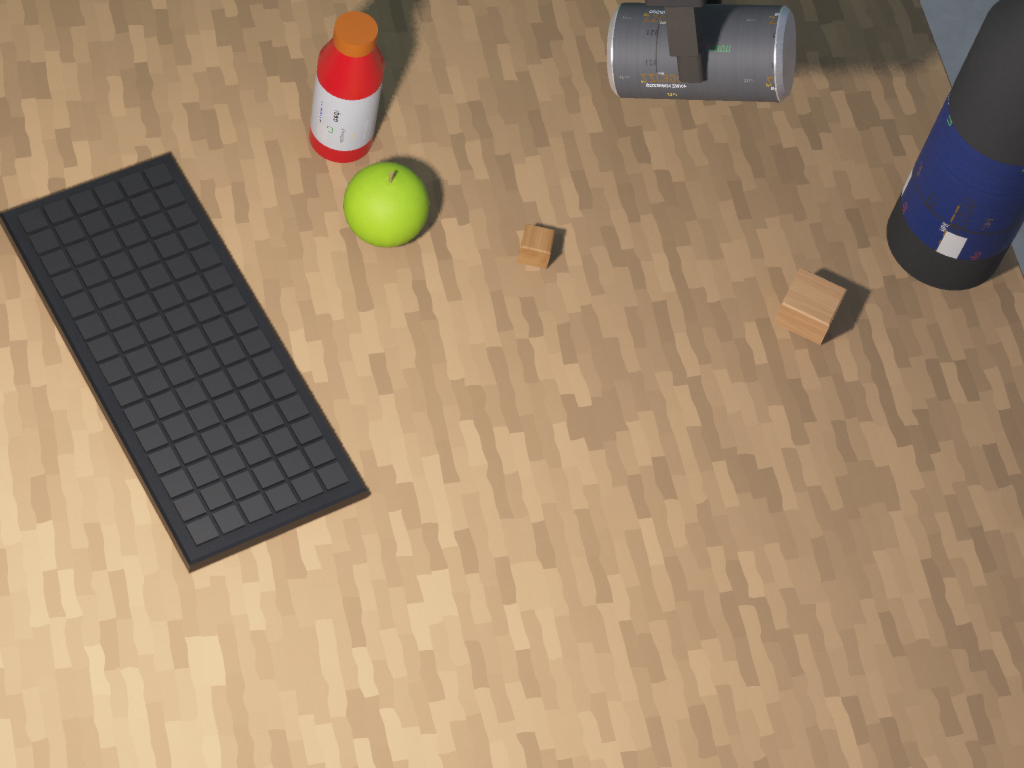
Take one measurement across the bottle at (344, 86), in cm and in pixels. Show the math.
Physical size ≈ 4.5 cm
Endpoints: (315, 82), (380, 91)
Size in the image = √((380 - 315)² + (91 - 82)²) = 66 px
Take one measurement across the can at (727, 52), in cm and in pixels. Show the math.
Physical size ≈ 12.9 cm
Endpoints: (607, 50), (795, 54)
Size in the image = √((795 - 607)² + (54 - 50)²) = 188 px
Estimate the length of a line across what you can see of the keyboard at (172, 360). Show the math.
Physical size ≈ 13.1 cm
Endpoints: (97, 401), (262, 312)
Size in the image = √((262 - 97)² + (401 - 312)²) = 187 px
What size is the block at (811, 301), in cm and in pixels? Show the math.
Physical size ≈ 4.4 cm
Endpoints: (796, 333), (823, 278)
Size in the image = √((823 - 796)² + (333 - 278)²) = 61 px
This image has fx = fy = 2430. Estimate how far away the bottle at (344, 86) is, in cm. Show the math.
Distance from the camera = focal length × physical size / size in the image = 2430 × 4.5 / 66 = 165.7 cm
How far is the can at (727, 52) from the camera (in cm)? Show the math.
Distance from the camera = focal length × physical size / size in the image = 2430 × 12.9 / 188 = 166.7 cm
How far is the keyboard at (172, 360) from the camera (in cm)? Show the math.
Distance from the camera = focal length × physical size / size in the image = 2430 × 13.1 / 187 = 170.2 cm
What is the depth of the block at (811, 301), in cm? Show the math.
Distance from the camera = focal length × physical size / size in the image = 2430 × 4.4 / 61 = 175.3 cm
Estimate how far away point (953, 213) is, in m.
1.708
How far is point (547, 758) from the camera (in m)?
1.545
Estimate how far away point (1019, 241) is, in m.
2.931
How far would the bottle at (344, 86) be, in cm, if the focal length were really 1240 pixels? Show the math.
Distance from the camera = focal length × physical size / size in the image = 1240 × 4.5 / 66 = 84.5 cm
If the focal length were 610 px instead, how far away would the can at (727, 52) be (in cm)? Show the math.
Distance from the camera = focal length × physical size / size in the image = 610 × 12.9 / 188 = 41.9 cm
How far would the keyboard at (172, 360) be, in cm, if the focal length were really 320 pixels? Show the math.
Distance from the camera = focal length × physical size / size in the image = 320 × 13.1 / 187 = 22.4 cm
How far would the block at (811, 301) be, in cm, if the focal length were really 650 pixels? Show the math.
Distance from the camera = focal length × physical size / size in the image = 650 × 4.4 / 61 = 46.9 cm
